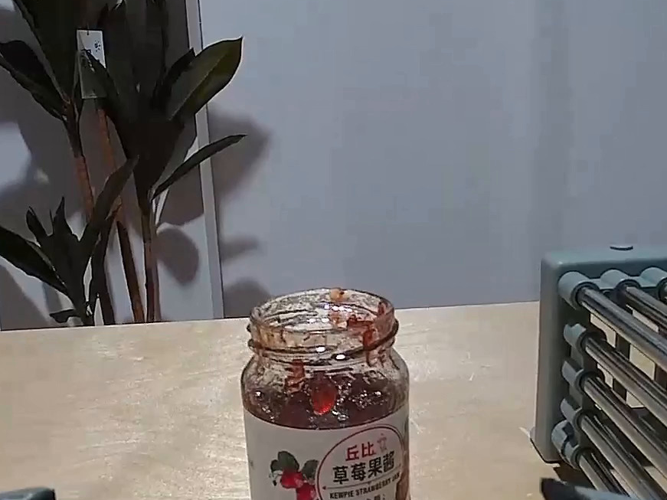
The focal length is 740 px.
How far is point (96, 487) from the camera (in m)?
0.320
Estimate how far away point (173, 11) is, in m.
1.513
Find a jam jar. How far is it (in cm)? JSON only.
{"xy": [327, 381], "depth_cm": 23.6}
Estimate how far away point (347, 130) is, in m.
1.780
